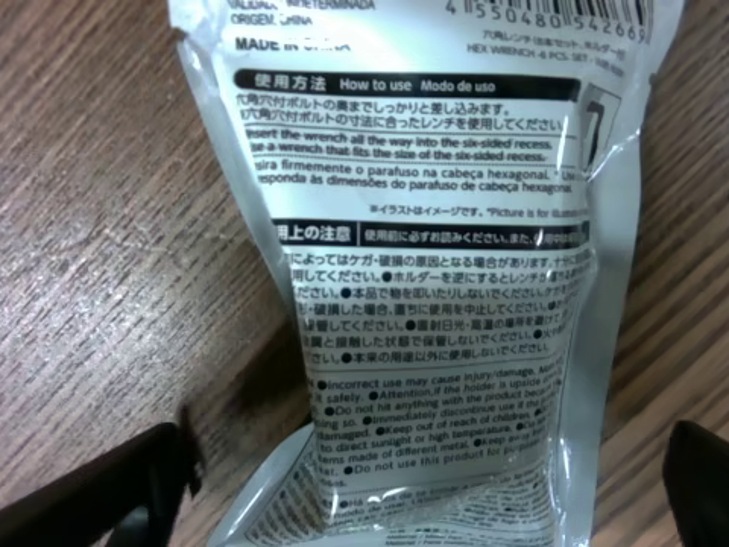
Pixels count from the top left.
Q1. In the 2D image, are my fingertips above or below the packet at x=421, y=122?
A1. below

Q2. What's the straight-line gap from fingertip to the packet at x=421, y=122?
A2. 6.1 centimetres

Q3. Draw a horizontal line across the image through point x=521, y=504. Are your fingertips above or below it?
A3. above

